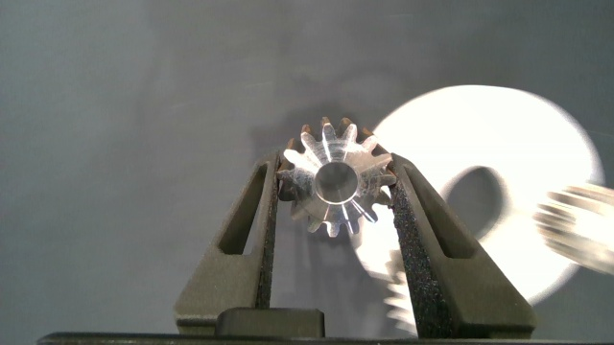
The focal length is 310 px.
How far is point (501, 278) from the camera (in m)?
0.07
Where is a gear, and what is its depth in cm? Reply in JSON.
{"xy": [338, 177], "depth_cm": 10.9}
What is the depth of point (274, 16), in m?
0.17
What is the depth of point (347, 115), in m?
0.18
